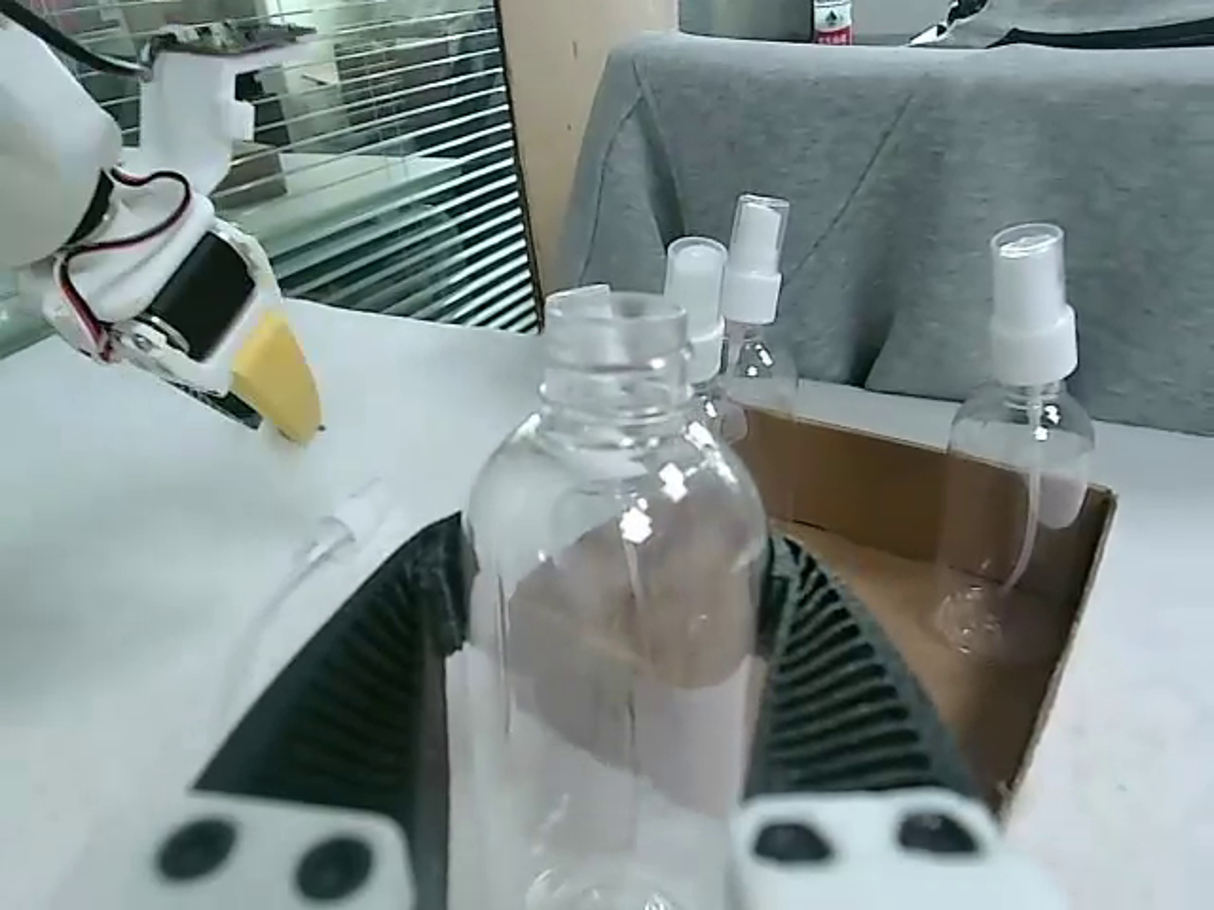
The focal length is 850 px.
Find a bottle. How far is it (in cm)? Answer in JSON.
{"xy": [611, 626], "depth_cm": 12.2}
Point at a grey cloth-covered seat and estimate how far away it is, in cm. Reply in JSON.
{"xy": [911, 171], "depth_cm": 38.7}
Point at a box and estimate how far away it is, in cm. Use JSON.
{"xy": [882, 497], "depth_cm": 32.9}
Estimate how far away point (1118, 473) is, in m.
0.42
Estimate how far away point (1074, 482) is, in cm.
26.4
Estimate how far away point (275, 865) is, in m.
0.07
